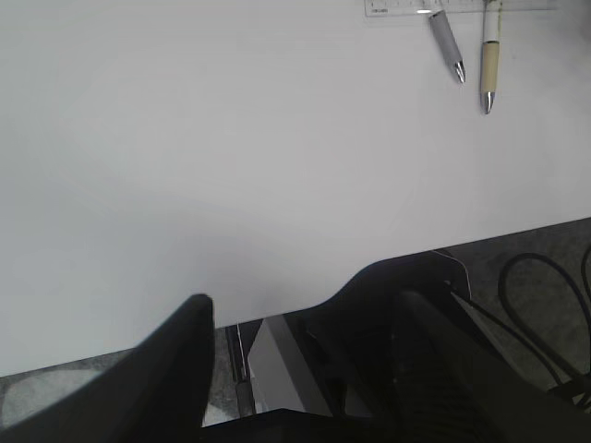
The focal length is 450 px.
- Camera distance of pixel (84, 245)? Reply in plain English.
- Estimated at 31.0 cm.
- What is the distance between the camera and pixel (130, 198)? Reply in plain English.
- It's about 31.5 cm away.
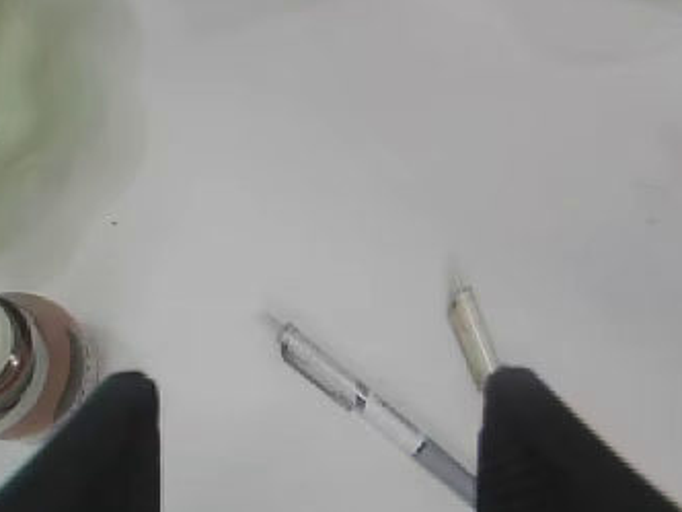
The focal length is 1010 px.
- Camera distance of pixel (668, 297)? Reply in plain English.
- Estimated at 51.7 cm.
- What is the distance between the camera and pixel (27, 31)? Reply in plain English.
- It's about 49.2 cm away.
